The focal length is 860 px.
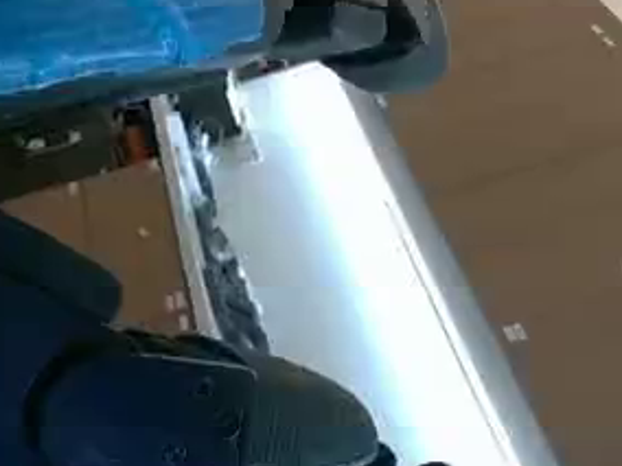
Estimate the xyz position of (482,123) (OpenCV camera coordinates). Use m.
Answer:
(0.547, -0.351, 2.763)

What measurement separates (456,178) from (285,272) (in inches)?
25.89

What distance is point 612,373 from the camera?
2107mm

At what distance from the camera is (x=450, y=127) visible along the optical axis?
2.78 m

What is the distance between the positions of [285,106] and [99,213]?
1.06m

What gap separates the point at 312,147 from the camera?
3.27 m

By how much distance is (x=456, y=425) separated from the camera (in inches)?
95.02

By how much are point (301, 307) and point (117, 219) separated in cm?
64.6

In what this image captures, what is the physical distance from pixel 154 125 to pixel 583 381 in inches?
65.68

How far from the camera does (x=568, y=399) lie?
6.818 feet

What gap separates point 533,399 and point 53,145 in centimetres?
184.9

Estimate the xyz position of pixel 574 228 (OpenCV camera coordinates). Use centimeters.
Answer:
(73.6, -1.3, 242.5)

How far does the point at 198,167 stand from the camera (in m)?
3.15

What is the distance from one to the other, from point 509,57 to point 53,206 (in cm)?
160.9

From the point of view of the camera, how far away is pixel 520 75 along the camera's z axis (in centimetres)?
289.7

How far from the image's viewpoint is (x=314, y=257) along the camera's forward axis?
9.552 feet

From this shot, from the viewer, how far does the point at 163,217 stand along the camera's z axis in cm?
261.4

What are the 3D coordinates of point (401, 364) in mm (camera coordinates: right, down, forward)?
(268, 389, 2572)
